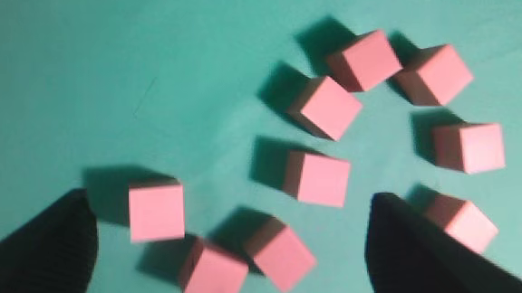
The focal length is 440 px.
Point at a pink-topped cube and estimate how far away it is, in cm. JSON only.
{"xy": [212, 275], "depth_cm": 25.8}
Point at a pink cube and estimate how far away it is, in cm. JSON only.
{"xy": [368, 61], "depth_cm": 28.3}
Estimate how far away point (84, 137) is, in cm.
27.3
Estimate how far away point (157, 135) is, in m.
0.282
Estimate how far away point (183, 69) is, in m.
0.286
